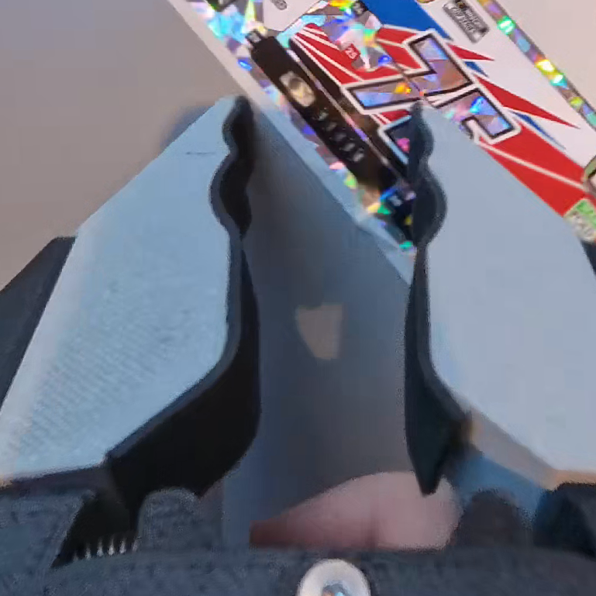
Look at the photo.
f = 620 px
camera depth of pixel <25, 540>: 2.5 in.
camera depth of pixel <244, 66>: 5.8 in.
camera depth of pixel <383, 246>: 6.0 in.
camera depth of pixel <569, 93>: 5.7 in.
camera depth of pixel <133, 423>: 2.9 in.
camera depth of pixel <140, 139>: 5.9 in.
